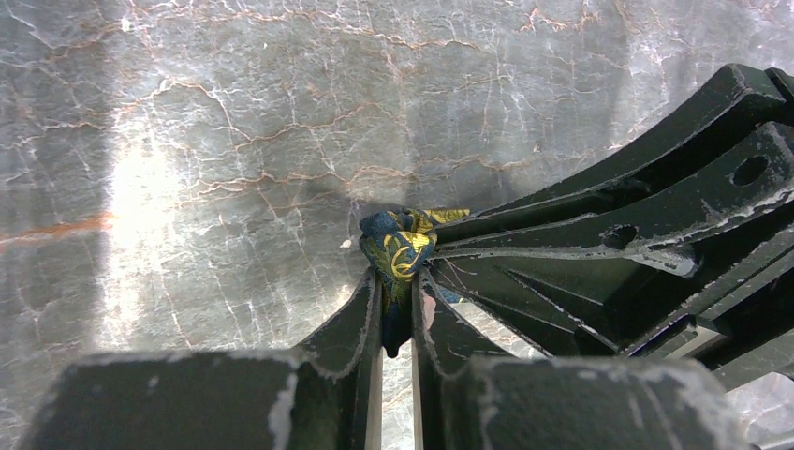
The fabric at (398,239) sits 1.2 inches from the gripper's fingertips.
